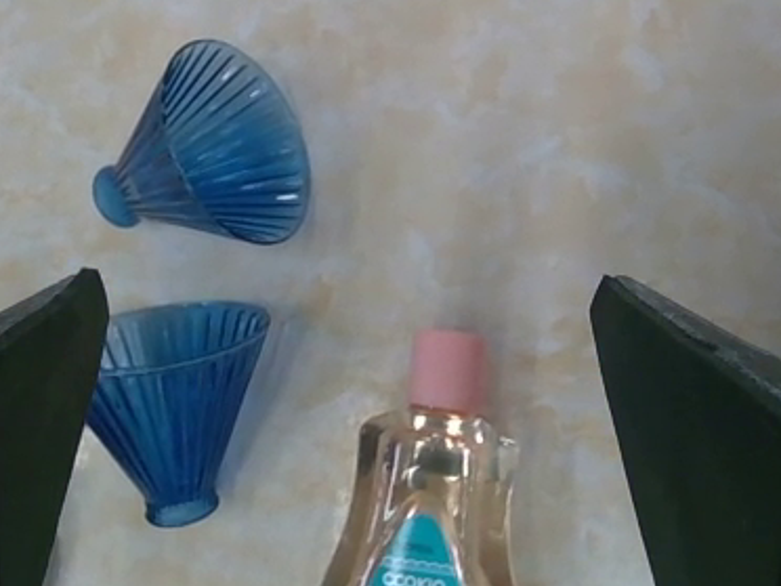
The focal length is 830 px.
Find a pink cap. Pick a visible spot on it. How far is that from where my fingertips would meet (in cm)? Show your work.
Where the fingertips would meet: pixel (348, 293), depth ≈ 14.9 cm
Pink cap: pixel (446, 358), depth ≈ 32.6 cm
Forward = object depth − fingertip depth = 32.6 − 14.9 = 17.7 cm
Right of the fingertips ≈ 3.4 cm
Down from the fingertips ≈ 5.0 cm
Total distance = √(forward² + right² + down²) = √(17.7² + 3.4² + 5.0²) = 18.7 cm
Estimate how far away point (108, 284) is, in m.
0.402
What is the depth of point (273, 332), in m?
0.381
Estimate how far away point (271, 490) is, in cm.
36.1
